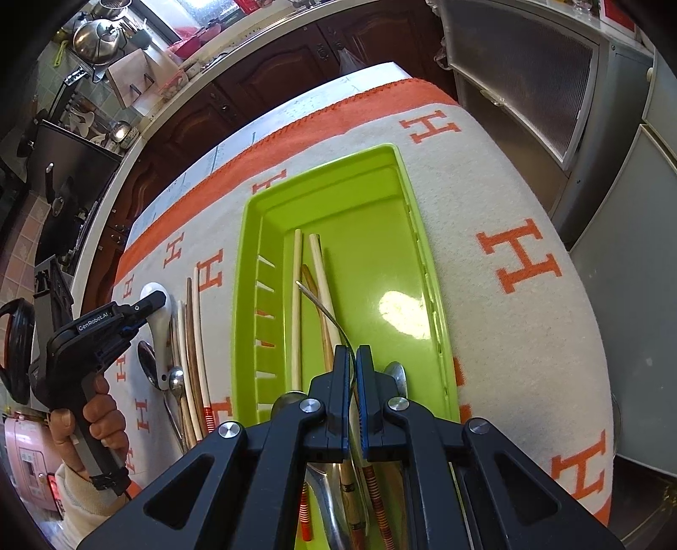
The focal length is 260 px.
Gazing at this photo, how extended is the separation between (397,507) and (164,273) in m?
0.37

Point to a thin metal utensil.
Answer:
(324,310)

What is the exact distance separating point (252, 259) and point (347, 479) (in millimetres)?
154

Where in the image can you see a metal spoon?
(398, 377)

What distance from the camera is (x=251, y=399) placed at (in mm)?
138

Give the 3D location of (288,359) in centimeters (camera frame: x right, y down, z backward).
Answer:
(-4.3, 4.9, -17.5)

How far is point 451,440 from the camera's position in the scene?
0.217 ft

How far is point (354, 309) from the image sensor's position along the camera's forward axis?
170 millimetres

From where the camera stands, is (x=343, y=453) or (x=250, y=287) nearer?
(x=343, y=453)

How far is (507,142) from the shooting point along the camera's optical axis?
0.56 metres

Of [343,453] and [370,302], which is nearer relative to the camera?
[343,453]

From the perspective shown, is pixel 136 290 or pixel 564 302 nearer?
pixel 564 302

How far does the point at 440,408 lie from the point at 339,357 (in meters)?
0.07

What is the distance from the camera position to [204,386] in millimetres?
198

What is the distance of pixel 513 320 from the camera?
131 millimetres

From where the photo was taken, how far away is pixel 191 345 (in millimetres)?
219

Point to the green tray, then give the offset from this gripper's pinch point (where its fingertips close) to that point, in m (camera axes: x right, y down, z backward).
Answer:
[419, 237], offset (0.033, -0.063, 0.007)

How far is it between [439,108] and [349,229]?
16.9cm

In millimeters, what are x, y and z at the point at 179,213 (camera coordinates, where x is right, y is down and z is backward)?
(-269, -122, -333)

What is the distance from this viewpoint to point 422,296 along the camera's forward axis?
0.15 meters
